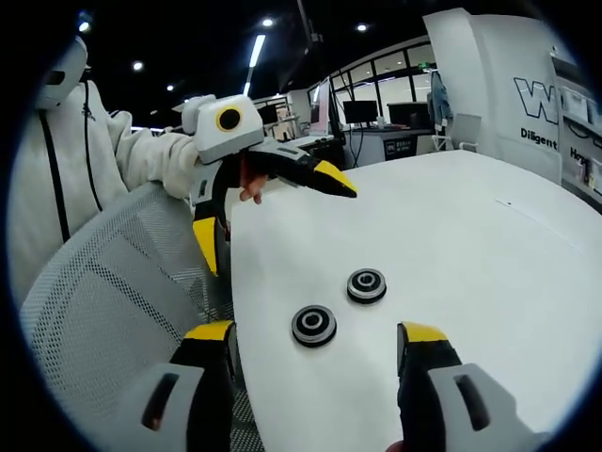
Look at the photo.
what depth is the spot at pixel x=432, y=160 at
64.3 cm

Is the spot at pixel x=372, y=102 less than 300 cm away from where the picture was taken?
yes

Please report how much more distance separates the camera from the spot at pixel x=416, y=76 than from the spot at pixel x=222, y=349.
216.5 cm

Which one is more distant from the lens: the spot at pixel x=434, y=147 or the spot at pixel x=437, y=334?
the spot at pixel x=434, y=147

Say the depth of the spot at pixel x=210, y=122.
15.6 cm

